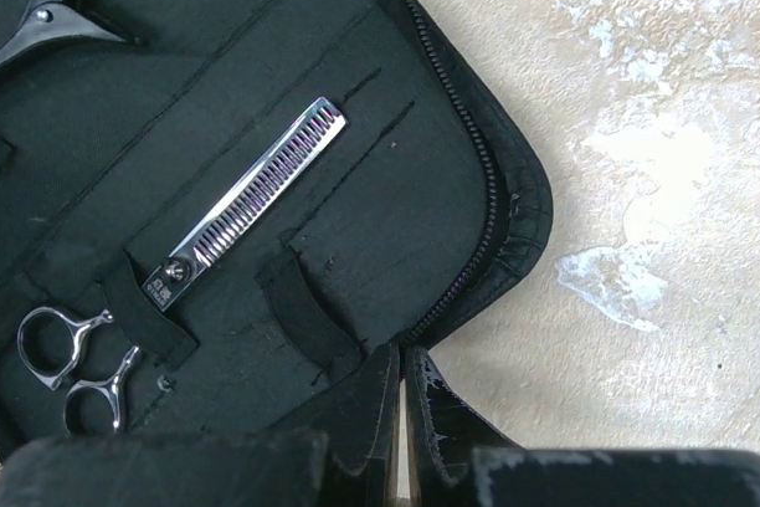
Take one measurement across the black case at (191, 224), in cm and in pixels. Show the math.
Actual size ≈ 13.7 cm
Edges: (54, 51), (322, 389)
Apparent size = sqrt((322 - 54)^2 + (389 - 51)^2) = 431 px
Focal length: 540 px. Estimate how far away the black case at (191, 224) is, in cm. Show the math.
Depth = focal length * actual size / apparent size = 540 * 13.7 / 431 = 17.2 cm
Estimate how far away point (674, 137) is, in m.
0.15
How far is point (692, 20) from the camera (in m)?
0.14
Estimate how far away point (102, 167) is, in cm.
17.4
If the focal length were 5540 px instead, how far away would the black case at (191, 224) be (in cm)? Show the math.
Depth = focal length * actual size / apparent size = 5540 * 13.7 / 431 = 176.1 cm
